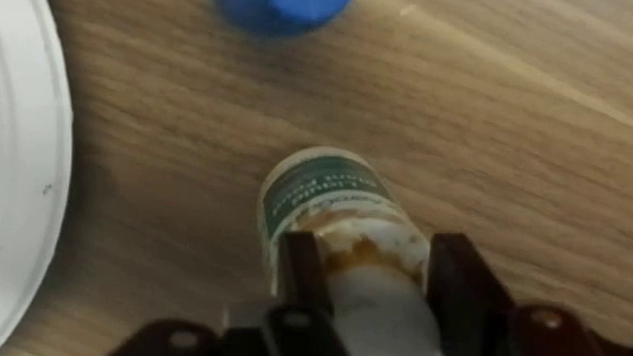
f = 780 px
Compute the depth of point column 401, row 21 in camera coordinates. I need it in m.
0.250 meters

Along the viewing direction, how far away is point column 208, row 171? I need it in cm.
25.3 centimeters

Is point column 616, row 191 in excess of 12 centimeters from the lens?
yep

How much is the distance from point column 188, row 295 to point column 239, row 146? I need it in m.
0.055 meters

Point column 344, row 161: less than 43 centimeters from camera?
yep

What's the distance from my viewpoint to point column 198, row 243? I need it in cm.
25.9 centimeters

